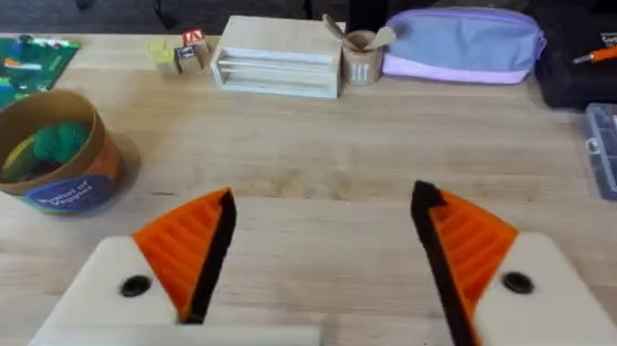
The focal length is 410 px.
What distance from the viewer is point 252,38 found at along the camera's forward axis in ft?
2.072

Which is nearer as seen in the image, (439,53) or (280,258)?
(280,258)

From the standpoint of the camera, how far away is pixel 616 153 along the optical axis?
0.509m

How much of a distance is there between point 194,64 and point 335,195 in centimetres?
33.2

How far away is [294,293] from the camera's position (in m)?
0.462

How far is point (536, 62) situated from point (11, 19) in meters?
2.546

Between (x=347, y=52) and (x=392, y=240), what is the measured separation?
0.943 ft

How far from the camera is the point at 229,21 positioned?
65.7 centimetres

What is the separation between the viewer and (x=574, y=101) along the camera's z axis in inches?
22.61

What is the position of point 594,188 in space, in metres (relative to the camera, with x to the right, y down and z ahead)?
(0.370, 0.020, 0.518)

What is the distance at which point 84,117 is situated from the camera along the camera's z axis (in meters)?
0.540

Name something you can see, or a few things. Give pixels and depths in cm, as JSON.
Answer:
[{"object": "wooden table", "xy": [321, 156], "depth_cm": 56.7}, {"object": "bucket", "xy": [48, 151], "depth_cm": 47.1}, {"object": "pale wooden box", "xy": [279, 55], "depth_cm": 61.2}, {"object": "purple pouch", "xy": [462, 44], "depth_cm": 58.8}]

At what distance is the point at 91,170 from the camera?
481mm

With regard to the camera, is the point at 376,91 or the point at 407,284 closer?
the point at 407,284

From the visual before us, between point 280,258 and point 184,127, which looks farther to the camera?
point 184,127

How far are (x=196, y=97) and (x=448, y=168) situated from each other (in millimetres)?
394

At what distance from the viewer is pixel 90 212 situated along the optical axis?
533mm

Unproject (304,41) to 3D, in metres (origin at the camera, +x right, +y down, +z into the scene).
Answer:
(-0.007, -0.203, 0.622)
